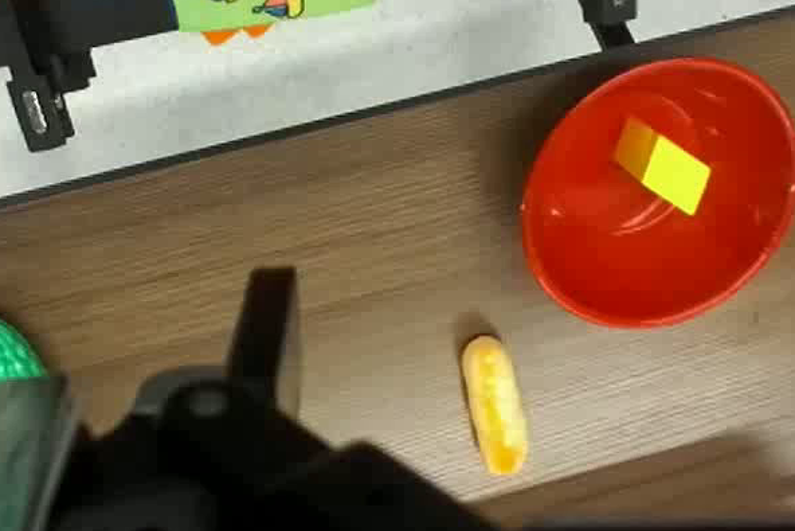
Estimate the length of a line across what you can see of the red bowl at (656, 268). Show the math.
True size ≈ 15.8 cm
Opposite edges: (662, 61), (662, 325)
Size in pixels = 325 - 61 = 264 px
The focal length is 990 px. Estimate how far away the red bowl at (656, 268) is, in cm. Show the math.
Distance from the camera = focal length × true size / size in pixels = 990 × 15.8 / 264 = 59.2 cm
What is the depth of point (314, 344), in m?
0.597
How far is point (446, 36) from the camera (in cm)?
128.8
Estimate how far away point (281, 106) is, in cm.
128.4
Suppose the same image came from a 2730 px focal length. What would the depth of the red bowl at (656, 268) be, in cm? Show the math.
Distance from the camera = focal length × true size / size in pixels = 2730 × 15.8 / 264 = 163.4 cm
